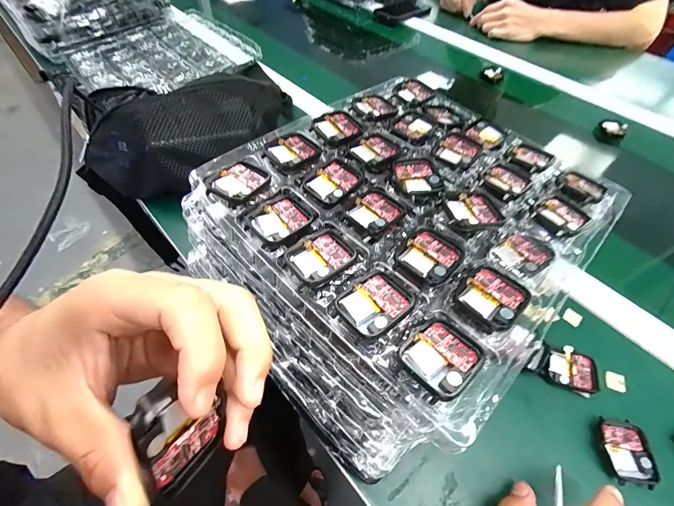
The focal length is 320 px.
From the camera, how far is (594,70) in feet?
2.68

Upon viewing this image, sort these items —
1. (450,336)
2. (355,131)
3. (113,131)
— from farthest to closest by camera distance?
(113,131) > (355,131) > (450,336)

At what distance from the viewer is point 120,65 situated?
1.926ft

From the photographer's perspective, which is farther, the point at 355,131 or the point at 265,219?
the point at 355,131

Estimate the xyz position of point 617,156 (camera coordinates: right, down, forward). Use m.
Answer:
(0.480, -0.166, 0.541)

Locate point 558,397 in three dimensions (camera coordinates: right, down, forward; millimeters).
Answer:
(203, 132, 290)

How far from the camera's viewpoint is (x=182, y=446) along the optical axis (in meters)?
0.13

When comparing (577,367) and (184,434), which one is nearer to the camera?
(184,434)

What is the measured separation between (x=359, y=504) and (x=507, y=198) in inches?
35.24

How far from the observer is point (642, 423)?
27.9 centimetres

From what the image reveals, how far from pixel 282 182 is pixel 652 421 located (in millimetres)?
387

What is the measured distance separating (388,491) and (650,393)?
0.26 metres

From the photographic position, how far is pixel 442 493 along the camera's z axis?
0.827 ft

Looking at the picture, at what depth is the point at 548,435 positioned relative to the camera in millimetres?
271

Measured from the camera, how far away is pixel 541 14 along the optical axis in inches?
27.96

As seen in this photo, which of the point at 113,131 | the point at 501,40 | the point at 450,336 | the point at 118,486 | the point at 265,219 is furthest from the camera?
the point at 501,40

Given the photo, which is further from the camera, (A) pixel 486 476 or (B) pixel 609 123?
(B) pixel 609 123

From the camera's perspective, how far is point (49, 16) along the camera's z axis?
56.1 cm

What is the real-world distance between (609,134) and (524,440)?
0.55m

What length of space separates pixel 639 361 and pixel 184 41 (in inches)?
33.42

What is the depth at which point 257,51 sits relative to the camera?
60.1 centimetres

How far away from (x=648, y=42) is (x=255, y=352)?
112.3 cm

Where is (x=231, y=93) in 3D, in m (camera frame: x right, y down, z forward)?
(-0.140, -0.212, 0.420)
